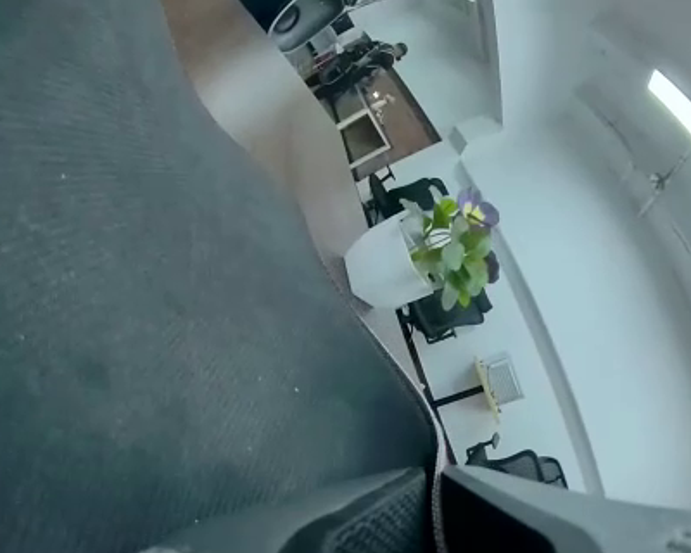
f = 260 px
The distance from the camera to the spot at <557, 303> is 1.91 metres.
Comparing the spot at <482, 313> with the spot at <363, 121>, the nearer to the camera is the spot at <482, 313>.
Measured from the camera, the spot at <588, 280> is 1.79 metres away.
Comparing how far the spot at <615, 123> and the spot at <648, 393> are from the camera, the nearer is the spot at <648, 393>.
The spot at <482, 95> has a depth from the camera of 3.08 metres.
